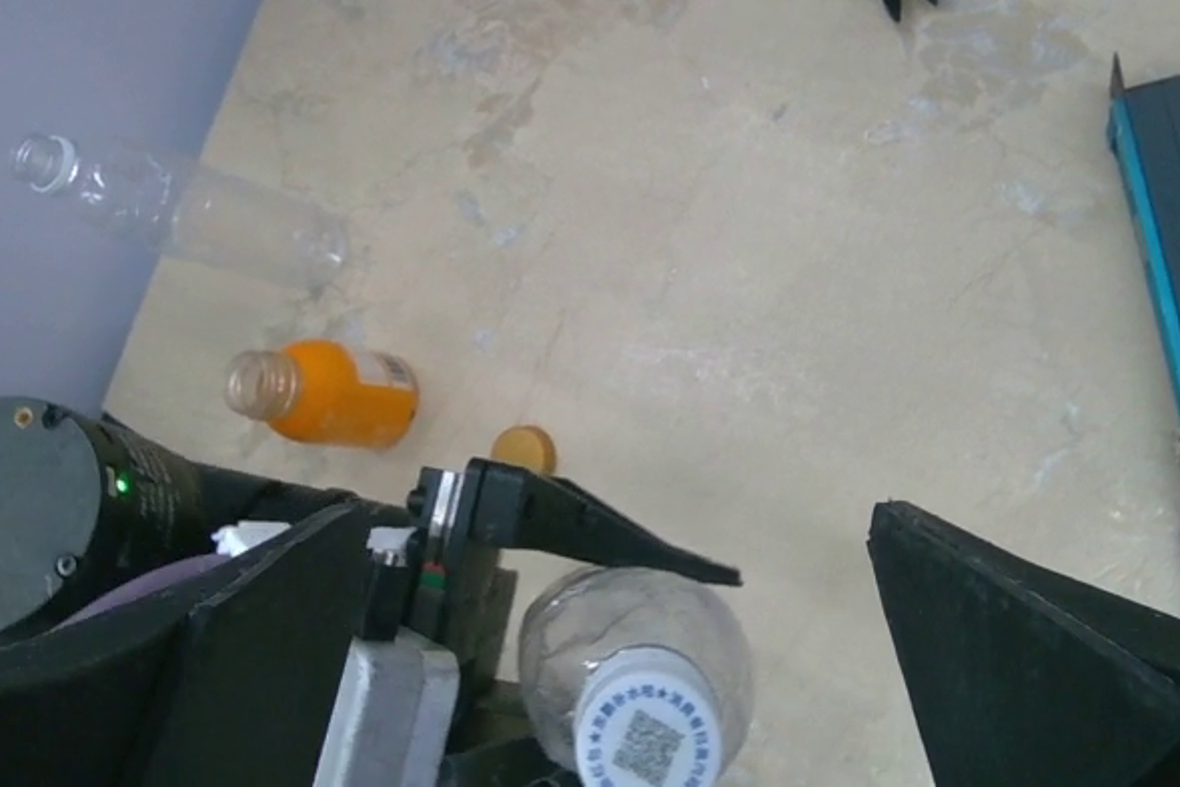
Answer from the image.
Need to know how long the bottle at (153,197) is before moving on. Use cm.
21.0 cm
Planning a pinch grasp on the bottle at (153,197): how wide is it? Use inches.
2.3 in
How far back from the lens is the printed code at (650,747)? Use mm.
171 mm
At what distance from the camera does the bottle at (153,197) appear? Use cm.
49.6 cm
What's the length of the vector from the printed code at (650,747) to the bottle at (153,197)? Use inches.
17.9 in
